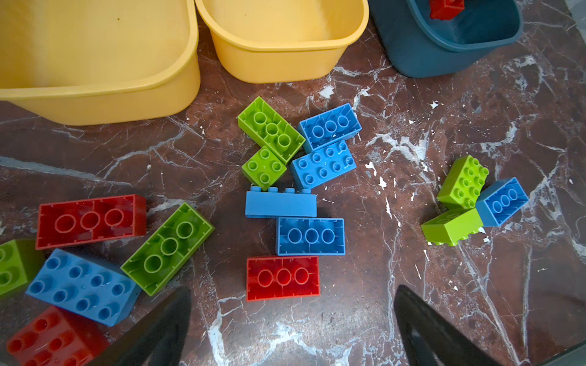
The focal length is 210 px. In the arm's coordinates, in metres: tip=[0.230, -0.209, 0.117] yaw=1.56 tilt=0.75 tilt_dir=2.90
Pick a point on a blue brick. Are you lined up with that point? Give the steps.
Blue brick: pixel (78, 282)
Going straight down, the gripper lands at: (268, 272)
Error right in the image ≈ -0.141 m
Error up in the image ≈ -0.004 m
Image right, in the arm's axes = (cos(yaw), sin(yaw)) = (cos(1.56), sin(1.56)) = (0.011, 1.000)
Image up, in the arm's axes = (-sin(yaw), cos(yaw)) = (-1.000, 0.011)
Move = error right × image right + error up × image up = -0.141 × (0.011, 1.000) + (-0.004) × (-1.000, 0.011) = (0.002, -0.141) m
Goal = tip + move = (0.230, -0.209) + (0.002, -0.141) = (0.232, -0.350) m
Distance to move = √(0.002² + (-0.141)²) = 0.141 m
Lined up (within 0.02 m)? 0.141 ≥ 0.02, so no
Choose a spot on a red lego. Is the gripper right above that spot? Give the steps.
Red lego: pixel (279, 277)
Going straight down, the gripper lands at: (268, 272)
Error right in the image ≈ 0.011 m
Error up in the image ≈ -0.005 m
Image right, in the arm's axes = (cos(yaw), sin(yaw)) = (cos(1.56), sin(1.56)) = (0.011, 1.000)
Image up, in the arm's axes = (-sin(yaw), cos(yaw)) = (-1.000, 0.011)
Move = error right × image right + error up × image up = 0.011 × (0.011, 1.000) + (-0.005) × (-1.000, 0.011) = (0.005, 0.011) m
Goal = tip + move = (0.230, -0.209) + (0.005, 0.011) = (0.235, -0.198) m
Distance to move = √(0.005² + 0.011²) = 0.012 m
Lined up (within 0.02 m)? 0.012 < 0.02, so yes
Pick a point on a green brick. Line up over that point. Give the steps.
Green brick: pixel (153, 264)
Going straight down, the gripper lands at: (268, 272)
Error right in the image ≈ -0.092 m
Error up in the image ≈ 0.007 m
Image right, in the arm's axes = (cos(yaw), sin(yaw)) = (cos(1.56), sin(1.56)) = (0.011, 1.000)
Image up, in the arm's axes = (-sin(yaw), cos(yaw)) = (-1.000, 0.011)
Move = error right × image right + error up × image up = -0.092 × (0.011, 1.000) + 0.007 × (-1.000, 0.011) = (-0.008, -0.092) m
Goal = tip + move = (0.230, -0.209) + (-0.008, -0.092) = (0.222, -0.301) m
Distance to move = √((-0.008)² + (-0.092)²) = 0.092 m
Lined up to begin with (within 0.02 m)? 0.092 ≥ 0.02, so no
